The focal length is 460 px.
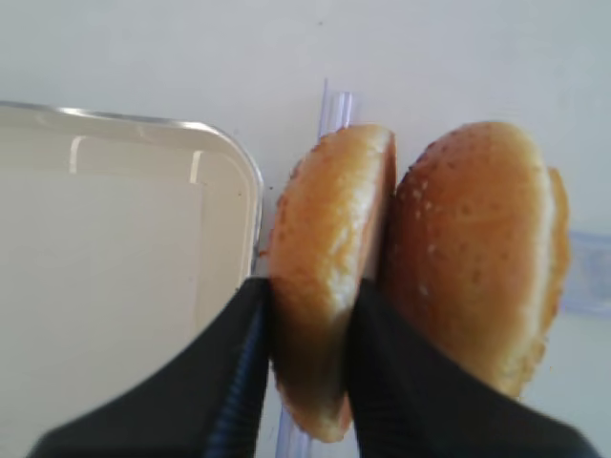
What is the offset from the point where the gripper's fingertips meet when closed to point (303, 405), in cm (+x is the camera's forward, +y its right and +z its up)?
(-0.7, -0.1, -2.2)

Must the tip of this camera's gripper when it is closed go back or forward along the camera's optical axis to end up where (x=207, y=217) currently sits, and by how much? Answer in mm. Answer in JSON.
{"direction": "forward", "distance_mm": 89}

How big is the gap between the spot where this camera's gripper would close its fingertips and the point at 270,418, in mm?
118

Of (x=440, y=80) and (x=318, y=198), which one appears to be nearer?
(x=318, y=198)

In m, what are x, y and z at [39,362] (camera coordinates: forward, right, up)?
(0.229, -0.131, -0.072)

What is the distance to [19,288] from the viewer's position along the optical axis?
0.746 feet

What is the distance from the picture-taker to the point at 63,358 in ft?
0.74

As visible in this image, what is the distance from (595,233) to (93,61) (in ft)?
0.75

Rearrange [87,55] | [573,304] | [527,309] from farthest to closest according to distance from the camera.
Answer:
[87,55]
[573,304]
[527,309]

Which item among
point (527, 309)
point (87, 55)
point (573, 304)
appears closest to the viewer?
point (527, 309)

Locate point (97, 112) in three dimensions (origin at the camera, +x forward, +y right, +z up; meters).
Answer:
(0.217, -0.097, 0.047)

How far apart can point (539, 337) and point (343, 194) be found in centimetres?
5.5

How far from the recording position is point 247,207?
0.684 ft

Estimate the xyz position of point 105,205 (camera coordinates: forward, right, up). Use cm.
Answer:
(21.9, -9.5, 0.4)

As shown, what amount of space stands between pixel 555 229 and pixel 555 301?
0.02 m

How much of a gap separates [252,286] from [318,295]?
18mm

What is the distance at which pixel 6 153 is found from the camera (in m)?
0.22

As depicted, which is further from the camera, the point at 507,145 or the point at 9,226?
the point at 9,226

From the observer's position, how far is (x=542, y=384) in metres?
0.20

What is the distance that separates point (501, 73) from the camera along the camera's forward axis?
0.19 meters

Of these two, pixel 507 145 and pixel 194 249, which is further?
pixel 194 249

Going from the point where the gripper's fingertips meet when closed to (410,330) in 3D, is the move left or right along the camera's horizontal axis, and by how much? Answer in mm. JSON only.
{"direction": "right", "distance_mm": 20}

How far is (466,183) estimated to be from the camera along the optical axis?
118 mm

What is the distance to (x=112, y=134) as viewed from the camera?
21.1 centimetres

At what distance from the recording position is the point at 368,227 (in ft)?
0.36

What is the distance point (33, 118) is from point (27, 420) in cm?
14.7

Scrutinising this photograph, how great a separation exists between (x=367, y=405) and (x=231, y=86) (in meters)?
0.16
